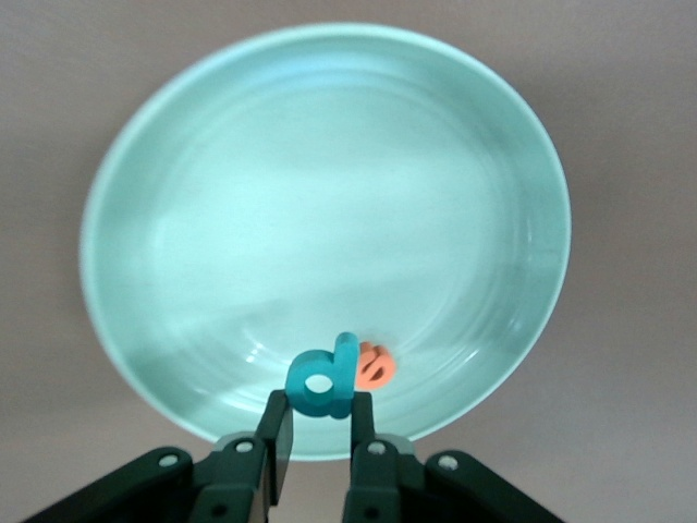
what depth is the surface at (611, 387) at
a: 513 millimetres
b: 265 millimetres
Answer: b
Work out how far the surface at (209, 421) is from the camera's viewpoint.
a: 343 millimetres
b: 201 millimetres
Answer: b
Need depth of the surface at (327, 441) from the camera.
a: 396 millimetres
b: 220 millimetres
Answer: b
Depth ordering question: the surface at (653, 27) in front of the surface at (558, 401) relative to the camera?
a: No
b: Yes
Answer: b
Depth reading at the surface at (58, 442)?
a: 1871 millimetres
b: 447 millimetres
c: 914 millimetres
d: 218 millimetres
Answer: d
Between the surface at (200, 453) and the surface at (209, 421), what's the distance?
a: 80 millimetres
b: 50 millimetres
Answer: b
